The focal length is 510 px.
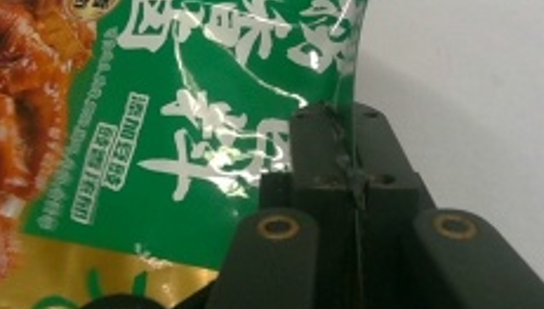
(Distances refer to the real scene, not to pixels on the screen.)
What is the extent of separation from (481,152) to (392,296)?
0.314 feet

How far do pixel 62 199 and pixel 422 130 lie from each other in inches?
4.39

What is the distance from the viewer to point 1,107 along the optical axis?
0.16 m

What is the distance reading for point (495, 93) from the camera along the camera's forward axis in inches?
6.59

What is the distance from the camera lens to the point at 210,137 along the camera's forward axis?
15.2cm

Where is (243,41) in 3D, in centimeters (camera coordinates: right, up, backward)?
(-0.9, 3.6, -16.3)

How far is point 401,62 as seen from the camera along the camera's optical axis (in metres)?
0.17

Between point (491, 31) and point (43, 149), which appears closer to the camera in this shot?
point (43, 149)

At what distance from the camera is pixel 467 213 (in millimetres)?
75

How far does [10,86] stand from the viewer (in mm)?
164

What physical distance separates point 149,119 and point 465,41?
111mm

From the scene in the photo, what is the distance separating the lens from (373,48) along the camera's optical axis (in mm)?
178

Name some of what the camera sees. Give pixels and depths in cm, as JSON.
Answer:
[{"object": "snack bag", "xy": [203, 102], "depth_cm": 15.5}]

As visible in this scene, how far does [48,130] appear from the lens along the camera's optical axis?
0.514ft

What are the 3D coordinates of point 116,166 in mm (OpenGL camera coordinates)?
(-45, -3, -151)
